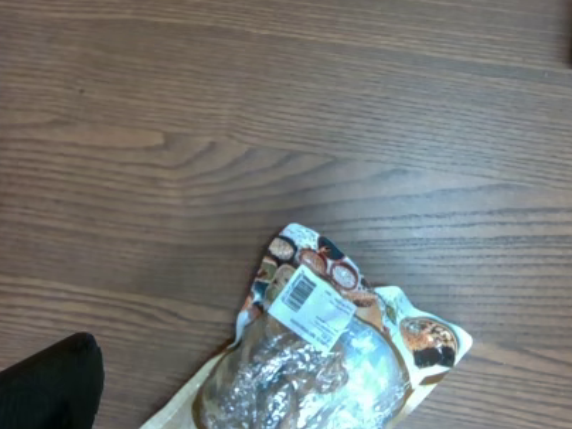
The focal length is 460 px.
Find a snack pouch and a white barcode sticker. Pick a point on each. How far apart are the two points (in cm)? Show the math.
Snack pouch: at (337, 358), depth ≈ 30.1 cm
White barcode sticker: at (309, 307), depth ≈ 30.6 cm
Difference across the image ≈ 3.7 cm
Depth difference = 30.6 - 30.1 = 0.5 cm
Total distance = √(difference across the image² + depth difference²) = √(3.7² + 0.5²) = 3.7 cm
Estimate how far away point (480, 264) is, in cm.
34.5
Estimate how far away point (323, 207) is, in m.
0.348
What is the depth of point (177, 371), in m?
0.335
